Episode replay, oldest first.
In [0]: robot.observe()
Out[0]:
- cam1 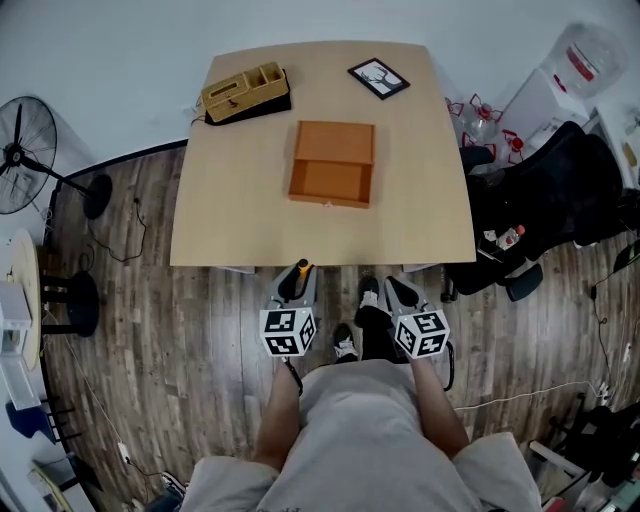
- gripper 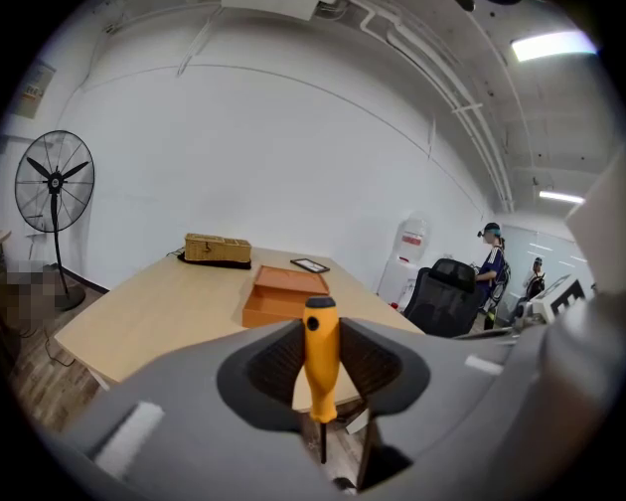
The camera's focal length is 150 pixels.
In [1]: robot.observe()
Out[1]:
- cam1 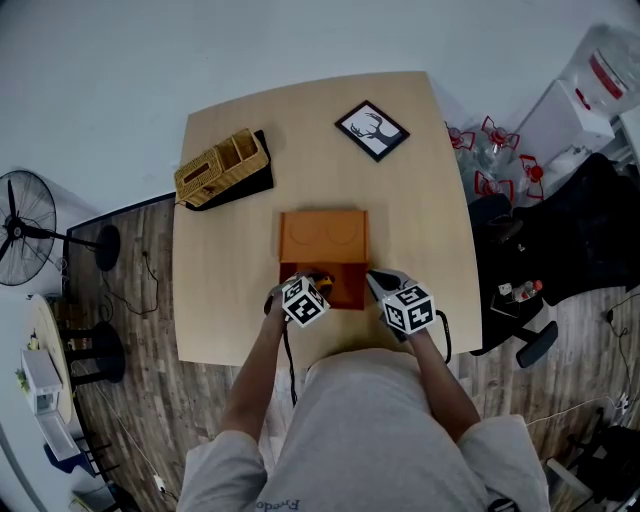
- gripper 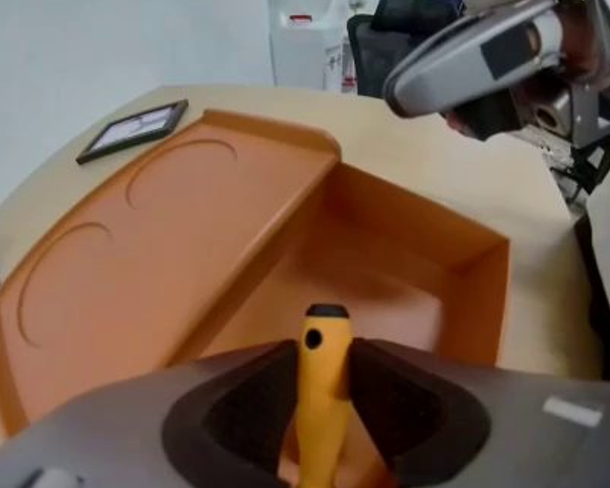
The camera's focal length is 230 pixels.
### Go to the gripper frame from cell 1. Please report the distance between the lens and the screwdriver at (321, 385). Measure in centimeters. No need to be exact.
It's roughly 10 centimetres from the lens.

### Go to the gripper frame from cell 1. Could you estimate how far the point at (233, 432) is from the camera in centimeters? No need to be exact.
Looks like 5 centimetres.

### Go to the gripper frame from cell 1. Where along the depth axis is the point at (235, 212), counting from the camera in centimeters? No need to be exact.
It's roughly 12 centimetres from the lens.

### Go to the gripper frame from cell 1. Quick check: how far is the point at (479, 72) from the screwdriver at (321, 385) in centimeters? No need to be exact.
They're about 16 centimetres apart.

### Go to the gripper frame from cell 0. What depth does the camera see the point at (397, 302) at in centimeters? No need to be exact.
About 129 centimetres.

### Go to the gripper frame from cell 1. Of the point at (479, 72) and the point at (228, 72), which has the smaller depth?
The point at (479, 72).

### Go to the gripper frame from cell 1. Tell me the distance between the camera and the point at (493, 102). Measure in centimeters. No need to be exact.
Maybe 11 centimetres.

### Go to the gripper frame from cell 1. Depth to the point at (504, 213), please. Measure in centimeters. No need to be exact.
The camera is 21 centimetres from the point at (504, 213).

